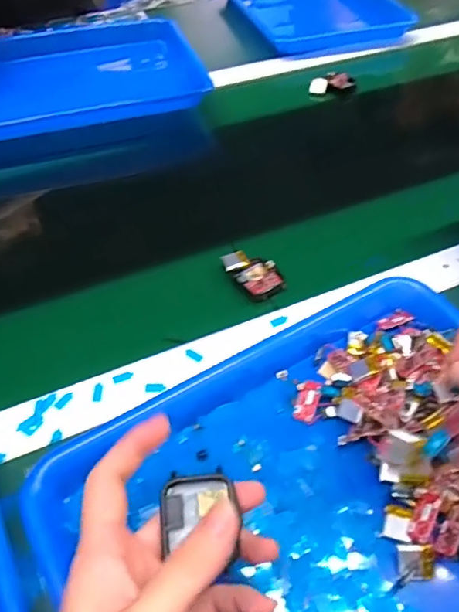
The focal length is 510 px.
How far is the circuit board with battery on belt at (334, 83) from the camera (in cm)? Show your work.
Edges: (308, 86), (355, 81)
Real span: about 6.5 cm
Span in the image = sqrt((355 - 308)^2 + (86 - 81)^2) = 47 px
Depth = focal length * real span / span in the image = 510 * 6.5 / 47 = 70.5 cm
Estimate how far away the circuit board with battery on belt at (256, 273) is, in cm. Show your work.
Edges: (233, 251), (276, 294)
Real span: about 5.4 cm
Span in the image = sqrt((276 - 233)^2 + (294 - 251)^2) = 61 px
Depth = focal length * real span / span in the image = 510 * 5.4 / 61 = 45.1 cm
